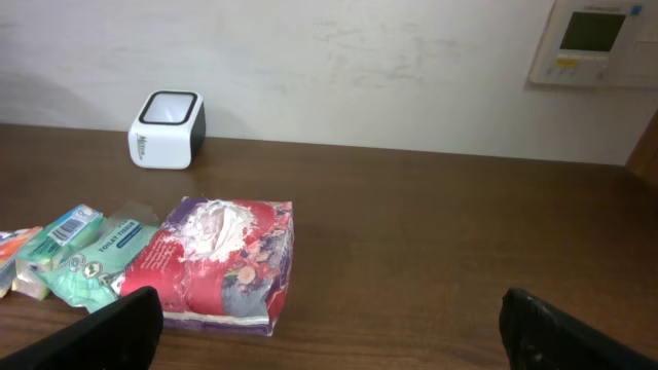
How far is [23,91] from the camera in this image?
0.600 meters

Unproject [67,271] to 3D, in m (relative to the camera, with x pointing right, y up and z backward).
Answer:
(-0.206, -0.070, -0.263)

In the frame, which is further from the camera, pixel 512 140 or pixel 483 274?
pixel 512 140

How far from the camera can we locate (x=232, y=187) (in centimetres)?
47.7

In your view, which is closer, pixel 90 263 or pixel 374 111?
pixel 90 263

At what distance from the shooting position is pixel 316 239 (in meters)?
0.386

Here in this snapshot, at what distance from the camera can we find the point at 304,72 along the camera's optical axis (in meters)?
0.568

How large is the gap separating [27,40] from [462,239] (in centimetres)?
75.2

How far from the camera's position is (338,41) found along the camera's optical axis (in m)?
0.542

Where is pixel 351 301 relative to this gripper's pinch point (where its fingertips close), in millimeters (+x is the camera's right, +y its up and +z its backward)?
(24, -75, -216)

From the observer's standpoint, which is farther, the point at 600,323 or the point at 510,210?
the point at 510,210

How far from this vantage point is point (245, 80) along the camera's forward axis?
579mm

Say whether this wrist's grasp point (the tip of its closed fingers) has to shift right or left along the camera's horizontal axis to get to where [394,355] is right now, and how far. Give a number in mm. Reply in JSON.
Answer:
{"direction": "right", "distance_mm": 55}

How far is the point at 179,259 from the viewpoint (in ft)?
0.863

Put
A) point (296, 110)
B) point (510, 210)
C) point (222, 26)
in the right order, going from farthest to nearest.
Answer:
point (296, 110)
point (222, 26)
point (510, 210)

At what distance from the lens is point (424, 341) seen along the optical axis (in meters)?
0.279

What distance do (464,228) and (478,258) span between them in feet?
0.184

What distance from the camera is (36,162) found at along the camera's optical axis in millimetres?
504

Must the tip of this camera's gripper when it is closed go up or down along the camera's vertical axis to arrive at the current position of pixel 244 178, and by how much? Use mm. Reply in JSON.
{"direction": "up", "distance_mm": 43}

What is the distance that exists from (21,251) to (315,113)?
0.444 metres

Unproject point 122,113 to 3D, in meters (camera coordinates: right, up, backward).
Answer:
(-0.376, 0.130, -0.613)

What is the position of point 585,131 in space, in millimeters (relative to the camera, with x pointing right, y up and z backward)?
(470, 95, -598)

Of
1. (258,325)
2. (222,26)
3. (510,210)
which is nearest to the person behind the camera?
(258,325)

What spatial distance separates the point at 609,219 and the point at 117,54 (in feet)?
2.656

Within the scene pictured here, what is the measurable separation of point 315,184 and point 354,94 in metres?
0.190

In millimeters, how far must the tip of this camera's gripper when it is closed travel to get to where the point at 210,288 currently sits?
182

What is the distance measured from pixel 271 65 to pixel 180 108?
16.6cm
